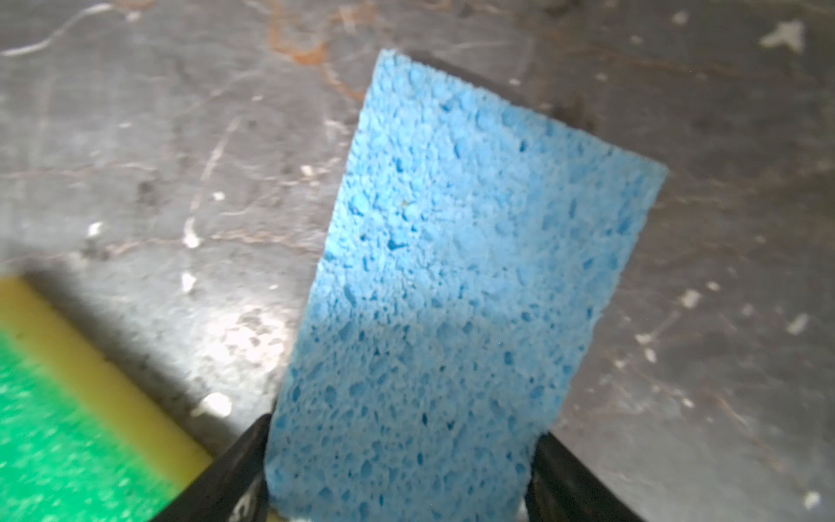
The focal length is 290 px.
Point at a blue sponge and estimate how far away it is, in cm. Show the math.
Pixel: (491, 209)
Edges: (316, 273), (569, 381)
Span in pixels = √((569 − 316)² + (381 − 273)²) = 275 px
Actual span ≈ 7.2 cm
Distance = focal length × actual span ÷ span in pixels = 290 × 7.2 ÷ 275 = 7.6 cm
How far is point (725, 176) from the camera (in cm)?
8.6
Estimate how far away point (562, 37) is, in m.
0.08
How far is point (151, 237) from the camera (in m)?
0.09
